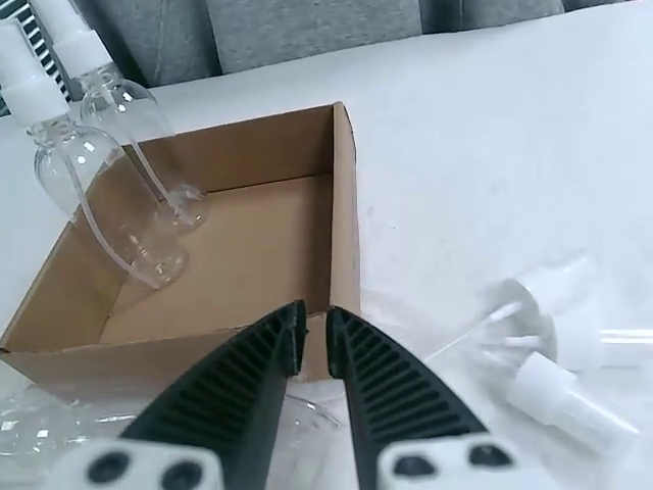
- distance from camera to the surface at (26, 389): 253 millimeters
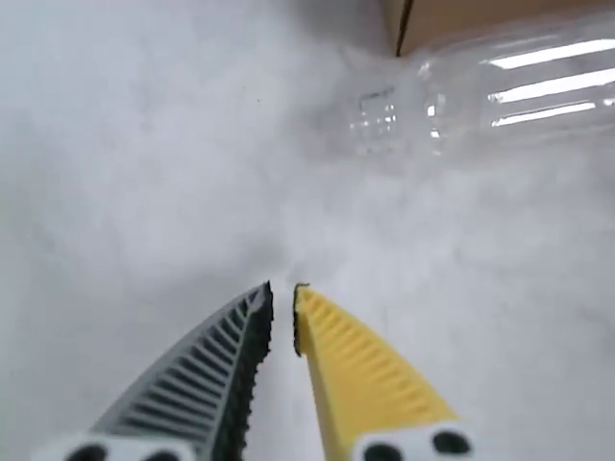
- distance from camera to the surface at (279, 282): 147 millimeters
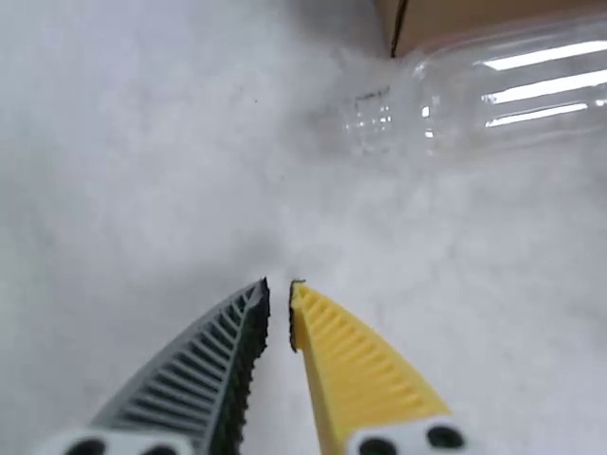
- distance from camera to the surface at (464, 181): 149 millimeters
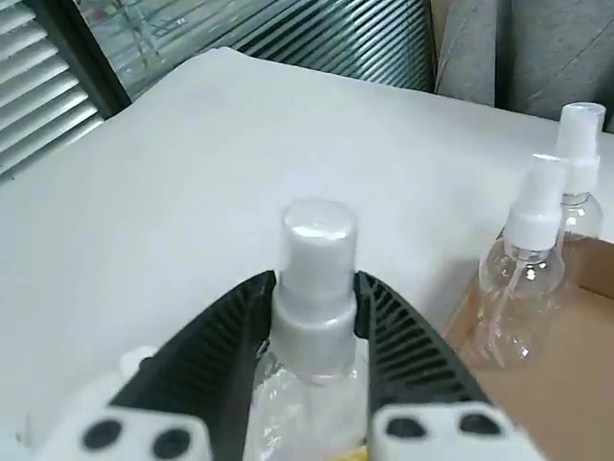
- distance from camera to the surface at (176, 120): 620 millimeters
